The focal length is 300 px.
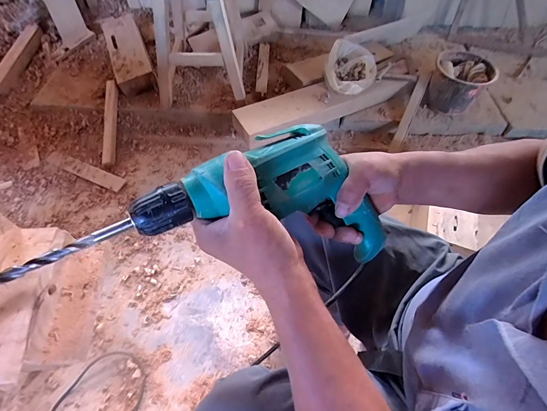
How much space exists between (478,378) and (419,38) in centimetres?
153.9

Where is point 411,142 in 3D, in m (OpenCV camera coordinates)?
(0.592, -0.270, 1.304)

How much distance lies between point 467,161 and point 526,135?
47.47 inches

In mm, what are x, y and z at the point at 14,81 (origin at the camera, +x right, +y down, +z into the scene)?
(-1163, -556, 1358)

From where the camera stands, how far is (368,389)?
0.29 m

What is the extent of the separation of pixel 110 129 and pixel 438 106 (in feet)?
4.31

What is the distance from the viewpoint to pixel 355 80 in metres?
1.14

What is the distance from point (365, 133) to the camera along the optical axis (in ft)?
4.29

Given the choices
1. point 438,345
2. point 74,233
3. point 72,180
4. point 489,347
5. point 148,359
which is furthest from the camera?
point 72,180

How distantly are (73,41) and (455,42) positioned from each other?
5.985 ft

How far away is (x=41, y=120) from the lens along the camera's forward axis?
4.111 ft

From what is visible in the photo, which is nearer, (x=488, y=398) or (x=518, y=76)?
(x=488, y=398)

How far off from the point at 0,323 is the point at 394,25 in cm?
155.4

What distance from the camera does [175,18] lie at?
4.211 ft

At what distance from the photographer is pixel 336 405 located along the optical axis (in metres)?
0.26

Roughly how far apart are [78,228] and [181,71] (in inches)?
30.71

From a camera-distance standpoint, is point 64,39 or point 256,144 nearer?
point 256,144

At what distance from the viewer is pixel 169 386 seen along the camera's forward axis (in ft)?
2.61

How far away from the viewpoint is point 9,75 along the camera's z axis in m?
1.36

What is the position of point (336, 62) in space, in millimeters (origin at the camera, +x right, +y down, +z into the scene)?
(240, -543, 1151)

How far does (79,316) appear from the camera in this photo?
286 mm

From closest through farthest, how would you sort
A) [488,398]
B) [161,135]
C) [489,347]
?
[488,398], [489,347], [161,135]

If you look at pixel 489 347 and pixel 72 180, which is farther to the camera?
pixel 72 180
